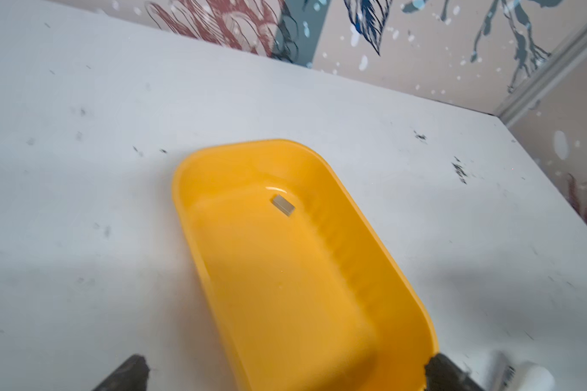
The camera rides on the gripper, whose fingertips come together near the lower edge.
1. how far left-right is the yellow tray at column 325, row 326 relative to the hand
Reply in plain English.
Lining my fingers up with the yellow tray takes a sideways move of 4.1 centimeters right.
